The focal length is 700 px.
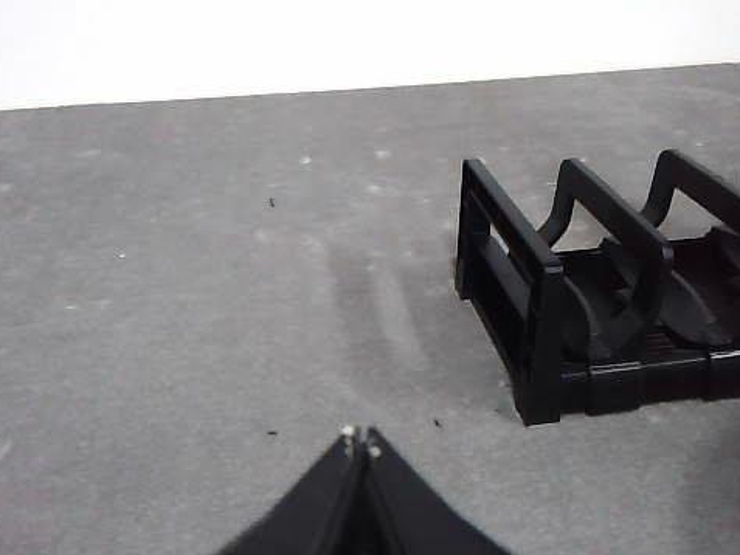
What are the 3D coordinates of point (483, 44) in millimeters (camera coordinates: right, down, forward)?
(123, -253, 780)

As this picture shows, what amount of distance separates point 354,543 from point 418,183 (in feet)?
1.455

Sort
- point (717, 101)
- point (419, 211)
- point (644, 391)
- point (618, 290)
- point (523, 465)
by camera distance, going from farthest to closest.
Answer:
point (717, 101) > point (419, 211) > point (618, 290) > point (644, 391) > point (523, 465)

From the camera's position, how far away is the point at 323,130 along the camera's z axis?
2.138 ft

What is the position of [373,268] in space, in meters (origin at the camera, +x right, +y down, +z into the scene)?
(0.002, -0.005, 0.428)

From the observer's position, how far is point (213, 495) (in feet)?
0.898

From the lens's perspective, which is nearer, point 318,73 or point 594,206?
point 594,206

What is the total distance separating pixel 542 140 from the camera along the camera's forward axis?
0.616 m

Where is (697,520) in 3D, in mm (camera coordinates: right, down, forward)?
(122, 91, 262)

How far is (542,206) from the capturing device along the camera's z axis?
501 millimetres

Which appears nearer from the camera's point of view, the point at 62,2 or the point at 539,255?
the point at 539,255

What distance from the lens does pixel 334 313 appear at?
386 millimetres

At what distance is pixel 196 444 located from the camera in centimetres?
29.8

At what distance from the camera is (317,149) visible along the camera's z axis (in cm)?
60.8

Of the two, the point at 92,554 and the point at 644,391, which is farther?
the point at 644,391

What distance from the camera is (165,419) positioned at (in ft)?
1.025

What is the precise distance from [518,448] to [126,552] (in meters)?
0.159

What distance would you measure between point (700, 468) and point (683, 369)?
0.046m

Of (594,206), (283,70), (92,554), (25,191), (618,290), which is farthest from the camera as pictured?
(283,70)

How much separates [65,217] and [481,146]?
0.335m

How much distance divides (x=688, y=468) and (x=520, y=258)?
0.109 metres

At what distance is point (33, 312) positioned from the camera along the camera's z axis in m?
0.390

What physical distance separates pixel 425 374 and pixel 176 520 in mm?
134
